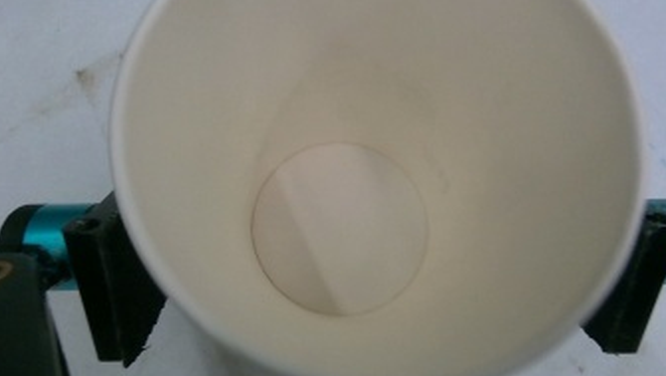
[request] Depth reading at the white paper cup at [372, 152]? Round it.
[reply] 6 inches
[request] Tell me how far into the scene the spot at pixel [543, 363] sits, measured from the camera. Round it.
[reply] 5 inches
[request] Give me the range from the camera to the spot at pixel [28, 231]. Round it.
[reply] 3 inches
[request] Give me the depth of the spot at pixel [255, 253]. Round it.
[reply] 5 inches
[request] what depth is the spot at pixel [301, 269] at
Round it.
[reply] 5 inches
[request] How far away from the viewer does the spot at pixel [422, 189] sit? Round it.
[reply] 5 inches
[request] How much distance separates the camera from the spot at pixel [331, 223]? Round it.
[reply] 5 inches
